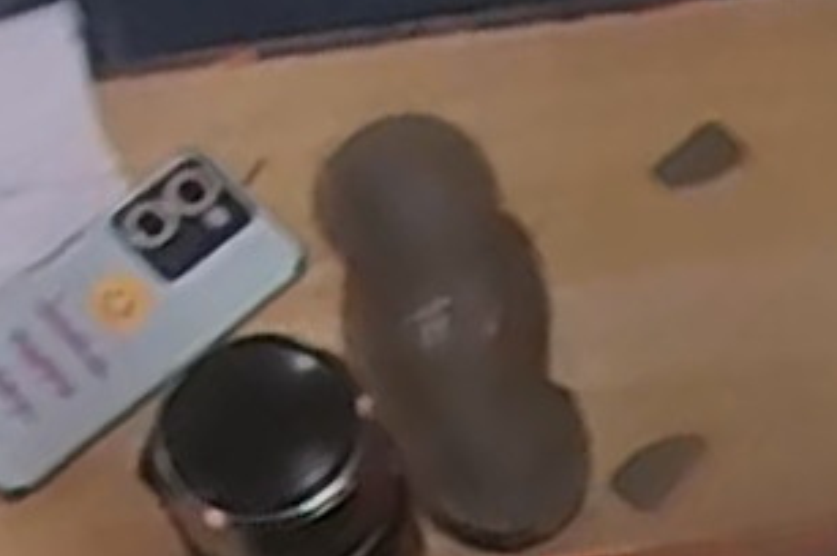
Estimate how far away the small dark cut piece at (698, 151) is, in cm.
77.8
